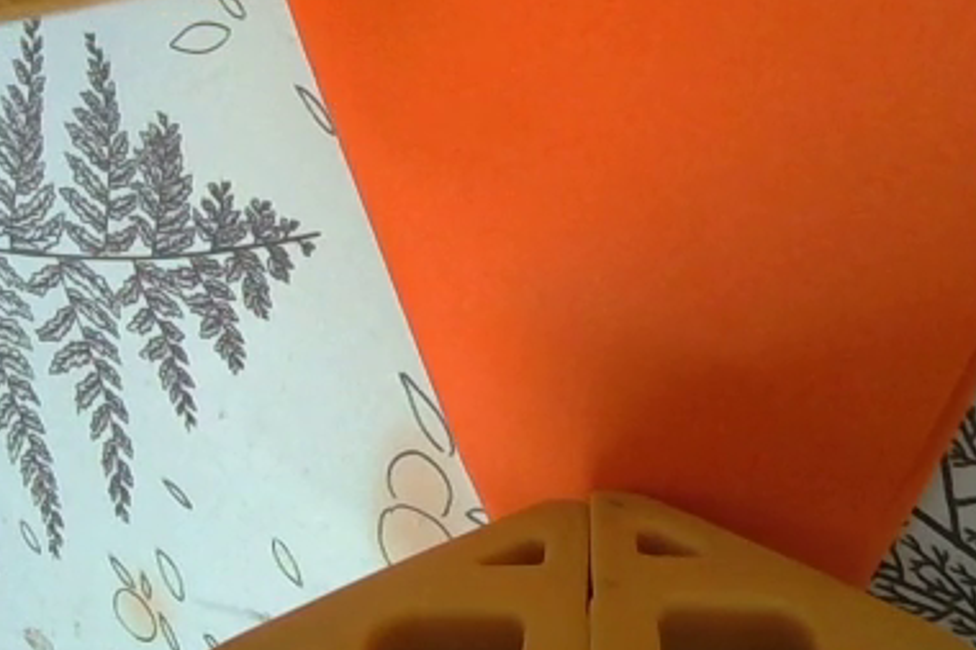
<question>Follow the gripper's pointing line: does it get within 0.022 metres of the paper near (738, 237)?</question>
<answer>No.</answer>
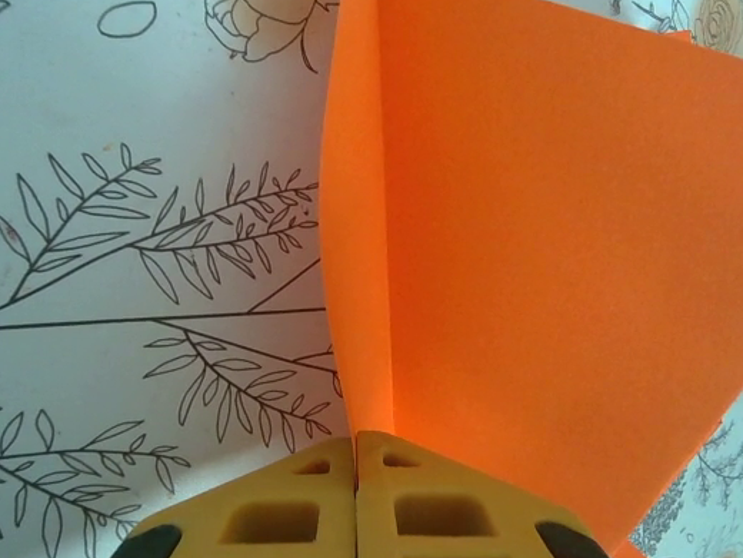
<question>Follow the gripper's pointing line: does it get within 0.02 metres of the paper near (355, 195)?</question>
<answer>No.</answer>
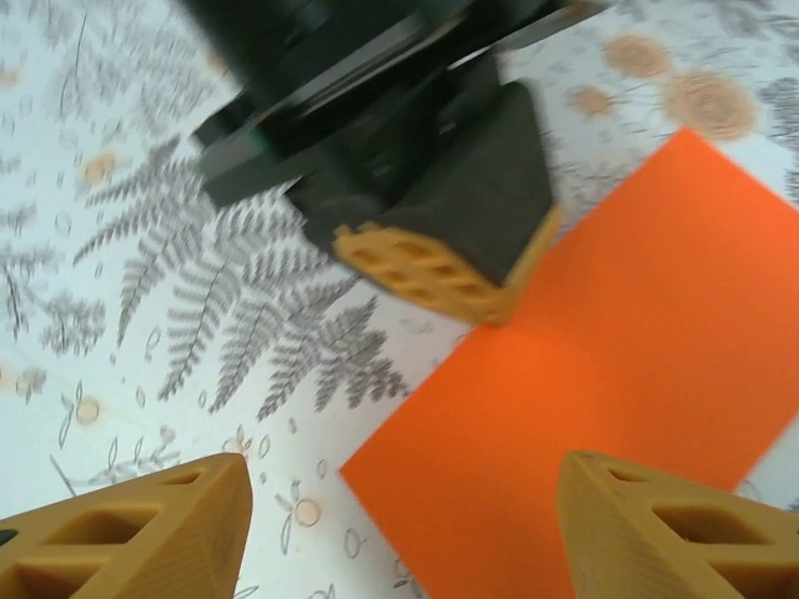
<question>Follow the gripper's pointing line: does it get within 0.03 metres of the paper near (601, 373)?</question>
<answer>No.</answer>
